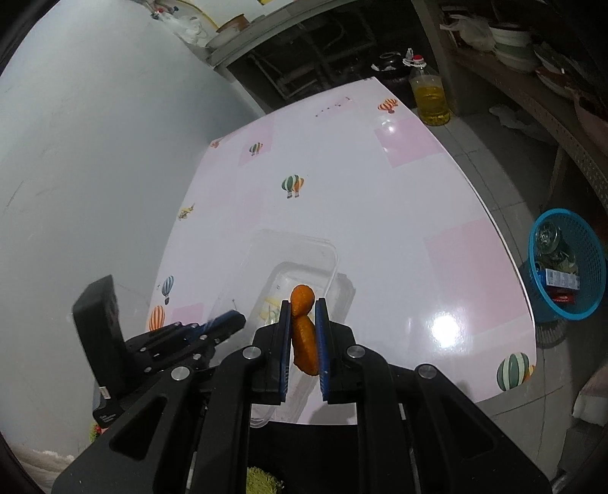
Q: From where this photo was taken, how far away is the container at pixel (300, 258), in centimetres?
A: Approximately 26.3 centimetres.
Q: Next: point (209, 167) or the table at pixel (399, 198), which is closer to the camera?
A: That would be the table at pixel (399, 198).
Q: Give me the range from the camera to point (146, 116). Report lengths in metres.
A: About 0.517 metres from the camera.
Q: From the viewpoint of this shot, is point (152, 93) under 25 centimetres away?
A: Nope.
